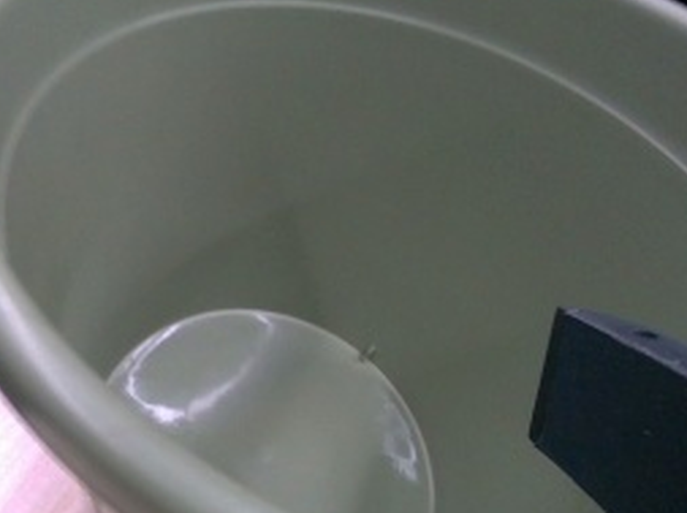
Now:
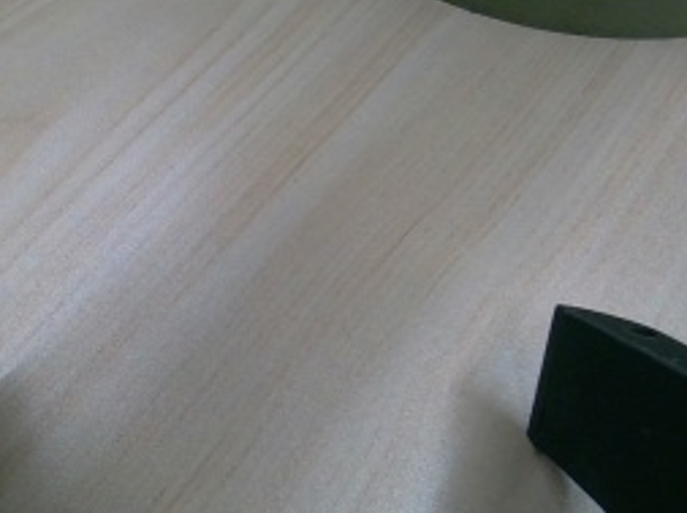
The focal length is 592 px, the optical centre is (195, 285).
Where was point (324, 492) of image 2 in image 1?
out of view
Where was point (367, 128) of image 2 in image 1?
out of view
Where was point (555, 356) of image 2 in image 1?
on the gripper
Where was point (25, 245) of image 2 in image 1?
out of view
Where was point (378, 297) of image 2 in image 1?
out of view
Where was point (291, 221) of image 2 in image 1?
out of view
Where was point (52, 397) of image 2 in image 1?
out of view
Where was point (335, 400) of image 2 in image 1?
out of view
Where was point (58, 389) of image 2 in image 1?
out of view
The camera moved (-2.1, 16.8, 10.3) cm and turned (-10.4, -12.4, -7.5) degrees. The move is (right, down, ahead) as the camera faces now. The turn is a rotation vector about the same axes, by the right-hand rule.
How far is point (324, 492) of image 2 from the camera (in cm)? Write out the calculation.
In image 1: out of view, so can't triangulate
Depth by eye ≈ 9.4 cm
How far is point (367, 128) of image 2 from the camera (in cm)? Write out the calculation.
In image 1: out of view, so can't triangulate
Depth by eye ≈ 12.8 cm
